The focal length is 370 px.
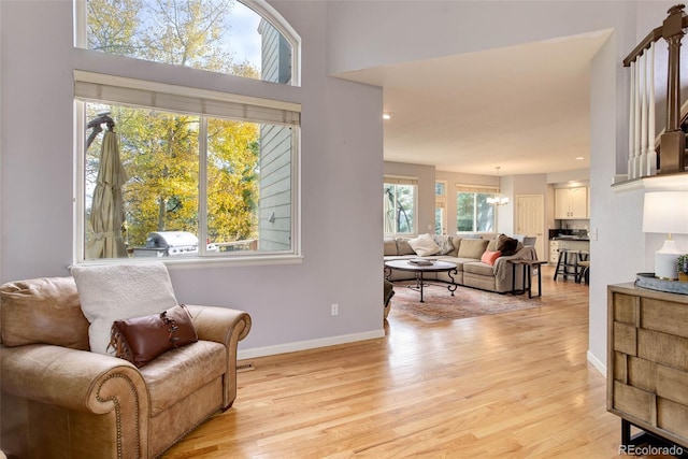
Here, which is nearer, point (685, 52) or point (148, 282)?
point (148, 282)

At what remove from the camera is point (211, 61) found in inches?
126

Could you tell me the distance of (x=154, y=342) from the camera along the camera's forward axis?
6.72ft

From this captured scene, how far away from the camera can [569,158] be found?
7844 millimetres

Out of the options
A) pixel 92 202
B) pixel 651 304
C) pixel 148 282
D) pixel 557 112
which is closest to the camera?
pixel 651 304

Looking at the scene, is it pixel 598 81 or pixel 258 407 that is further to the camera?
pixel 598 81

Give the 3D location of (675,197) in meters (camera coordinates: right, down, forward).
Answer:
(1.75, -0.17, 1.93)

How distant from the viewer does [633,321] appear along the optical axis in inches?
76.4

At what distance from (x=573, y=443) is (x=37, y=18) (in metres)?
4.34

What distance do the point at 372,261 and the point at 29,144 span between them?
116 inches

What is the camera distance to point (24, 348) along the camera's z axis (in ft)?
6.16

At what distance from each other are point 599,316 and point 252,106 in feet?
11.3

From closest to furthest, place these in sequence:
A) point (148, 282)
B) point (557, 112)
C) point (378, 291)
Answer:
1. point (148, 282)
2. point (378, 291)
3. point (557, 112)

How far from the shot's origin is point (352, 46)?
344cm

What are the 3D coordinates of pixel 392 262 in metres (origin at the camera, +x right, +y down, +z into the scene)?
(0.84, 0.57, 6.30)

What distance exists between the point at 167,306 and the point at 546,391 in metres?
2.70

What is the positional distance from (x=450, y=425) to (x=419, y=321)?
2.29 meters

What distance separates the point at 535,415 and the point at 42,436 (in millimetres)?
2720

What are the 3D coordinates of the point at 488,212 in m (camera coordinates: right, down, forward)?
(4.24, -0.50, 10.77)

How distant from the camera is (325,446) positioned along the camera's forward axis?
201 centimetres

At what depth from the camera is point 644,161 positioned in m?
2.39

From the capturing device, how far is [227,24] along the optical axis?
3307 mm

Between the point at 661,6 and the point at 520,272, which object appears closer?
the point at 661,6
